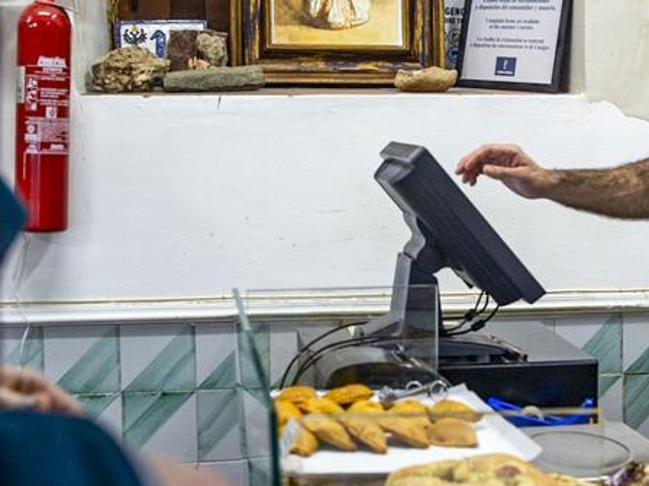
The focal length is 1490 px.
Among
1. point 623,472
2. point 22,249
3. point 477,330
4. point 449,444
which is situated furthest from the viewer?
point 22,249

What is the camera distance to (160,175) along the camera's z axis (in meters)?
3.28

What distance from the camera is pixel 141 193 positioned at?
3.28m

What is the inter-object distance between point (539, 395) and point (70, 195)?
4.39 feet

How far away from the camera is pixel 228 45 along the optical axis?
3.64 m

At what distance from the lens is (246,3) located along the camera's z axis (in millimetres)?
3590

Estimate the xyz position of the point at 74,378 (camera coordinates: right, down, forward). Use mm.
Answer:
(-538, 295, 3303)

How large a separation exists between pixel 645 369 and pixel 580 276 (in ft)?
0.87

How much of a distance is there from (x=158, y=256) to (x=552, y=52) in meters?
1.00

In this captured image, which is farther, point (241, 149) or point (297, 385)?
point (241, 149)

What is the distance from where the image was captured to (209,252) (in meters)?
3.30

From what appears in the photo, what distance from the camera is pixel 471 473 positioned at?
51.4 inches

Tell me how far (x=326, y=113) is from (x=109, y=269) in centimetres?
58

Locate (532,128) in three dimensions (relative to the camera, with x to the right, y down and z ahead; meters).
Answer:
(0.47, -0.26, 3.35)

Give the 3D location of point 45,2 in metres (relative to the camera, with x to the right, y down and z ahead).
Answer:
(-0.57, -0.49, 3.17)

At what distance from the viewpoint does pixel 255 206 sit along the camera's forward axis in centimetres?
331

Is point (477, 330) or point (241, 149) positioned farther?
point (241, 149)

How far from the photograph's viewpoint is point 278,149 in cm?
332

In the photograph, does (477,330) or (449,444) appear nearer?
(449,444)

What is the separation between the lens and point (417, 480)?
4.19ft

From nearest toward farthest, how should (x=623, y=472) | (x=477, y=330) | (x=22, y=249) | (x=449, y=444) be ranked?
(x=449, y=444)
(x=623, y=472)
(x=477, y=330)
(x=22, y=249)

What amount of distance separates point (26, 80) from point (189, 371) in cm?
71

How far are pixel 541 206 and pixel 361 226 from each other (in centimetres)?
41
